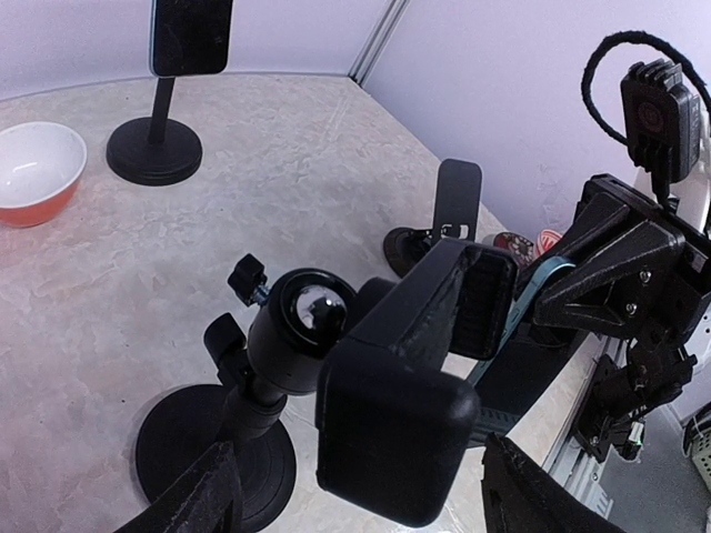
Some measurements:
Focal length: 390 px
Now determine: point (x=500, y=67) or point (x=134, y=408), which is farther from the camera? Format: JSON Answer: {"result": "point (x=500, y=67)"}
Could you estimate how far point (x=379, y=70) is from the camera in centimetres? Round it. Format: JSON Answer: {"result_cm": 80}
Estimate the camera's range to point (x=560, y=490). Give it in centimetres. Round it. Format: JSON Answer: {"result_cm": 6}
